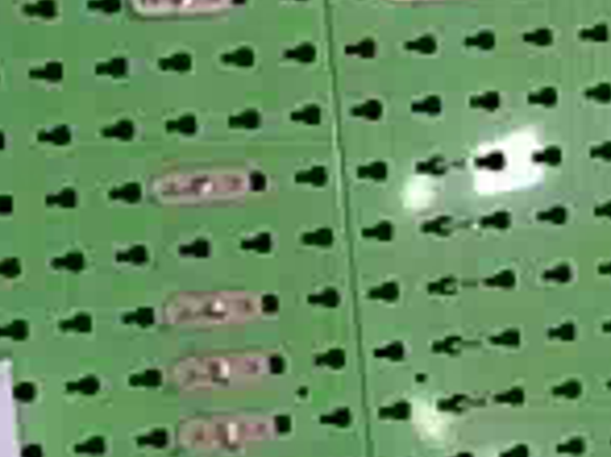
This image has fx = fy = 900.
Under 0.3 metres from the camera, point (x=176, y=272)? (Y/N)
N
Length of the straight line joining point (x=268, y=292) and point (x=538, y=438), in meters? A rough figure will do.
0.26
How far is point (x=93, y=72) located from point (x=184, y=118), in meters? A rough figure will do.
0.08
So how far away from us is point (x=538, y=438) in this picture, in meters? A rough figure will do.
0.75
